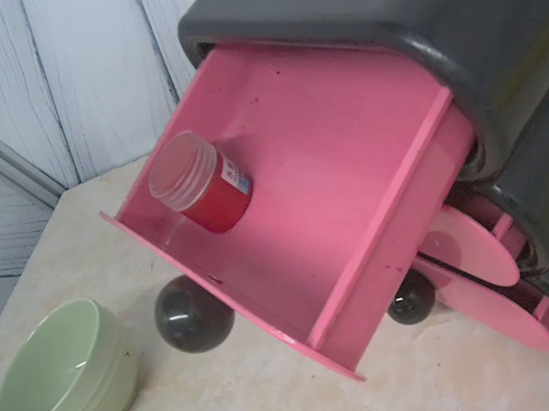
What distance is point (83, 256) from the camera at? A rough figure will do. As far as I can tell, point (83, 256) is 69 centimeters from the camera.
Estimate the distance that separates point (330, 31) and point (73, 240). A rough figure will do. A string stretched from point (330, 31) to point (73, 240) would measure 60 centimeters.
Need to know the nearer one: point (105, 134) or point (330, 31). Checking point (105, 134) against point (330, 31), the one with less depth is point (330, 31).
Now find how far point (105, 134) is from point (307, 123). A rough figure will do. Taking depth into account, point (307, 123) and point (105, 134) are 55 centimeters apart.
